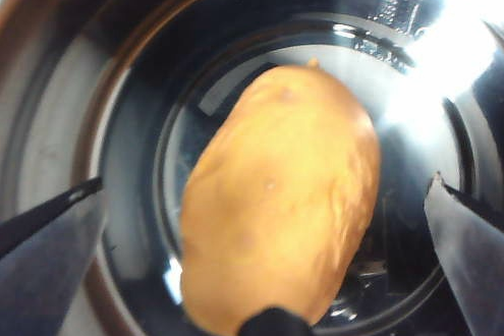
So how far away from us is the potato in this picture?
13 centimeters.
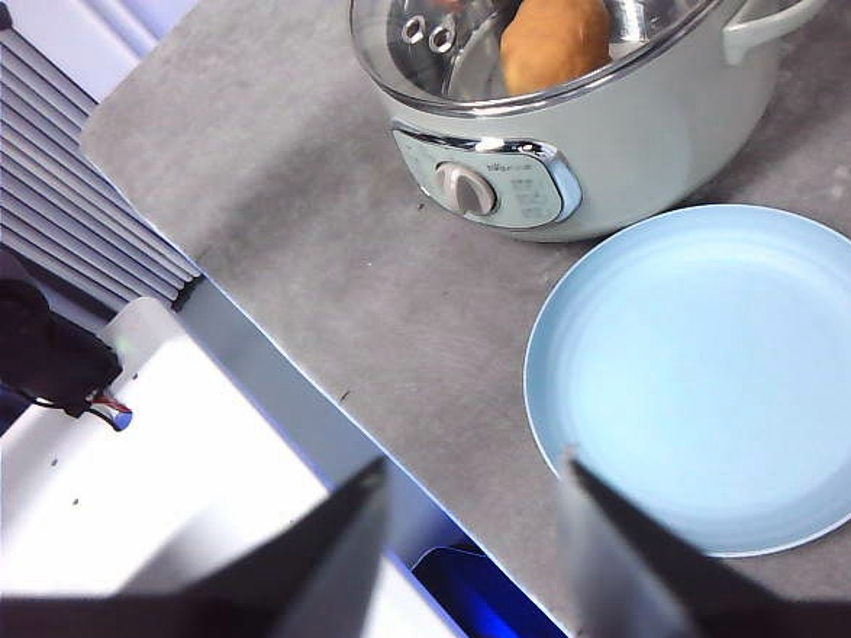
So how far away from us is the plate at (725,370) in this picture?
36 centimeters.
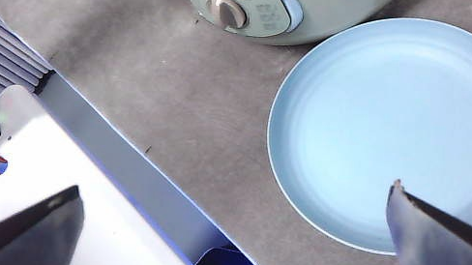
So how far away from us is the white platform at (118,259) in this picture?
42 centimeters.
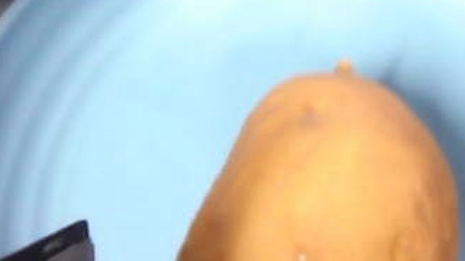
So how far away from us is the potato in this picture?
12 centimeters.
